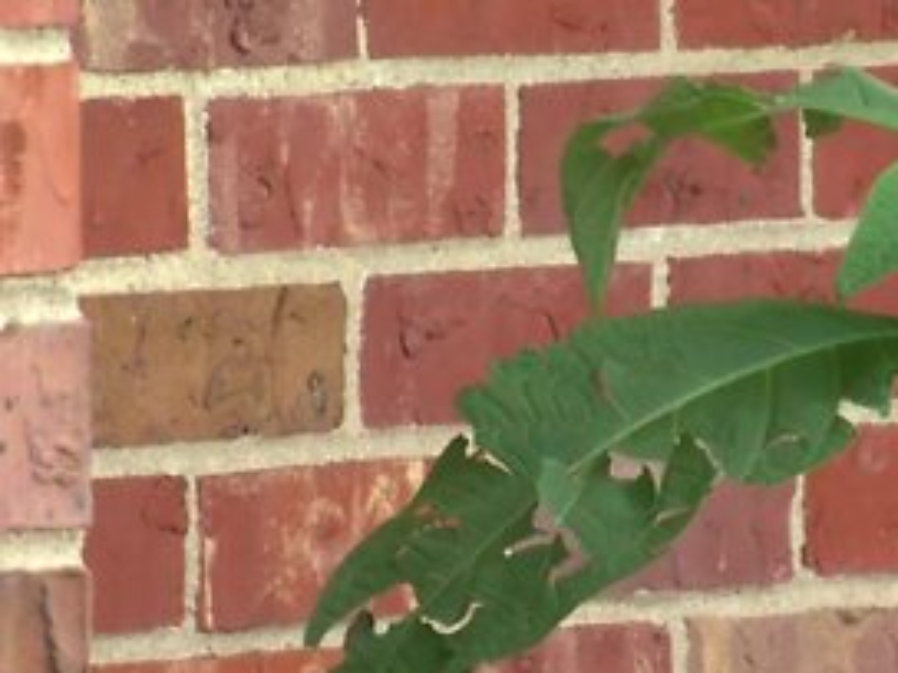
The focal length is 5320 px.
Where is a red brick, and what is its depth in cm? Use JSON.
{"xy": [358, 166], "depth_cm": 354.8}
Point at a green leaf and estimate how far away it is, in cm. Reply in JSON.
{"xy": [592, 486], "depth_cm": 287.8}
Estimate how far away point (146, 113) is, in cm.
349.2
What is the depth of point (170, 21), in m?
3.49
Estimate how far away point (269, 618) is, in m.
3.54
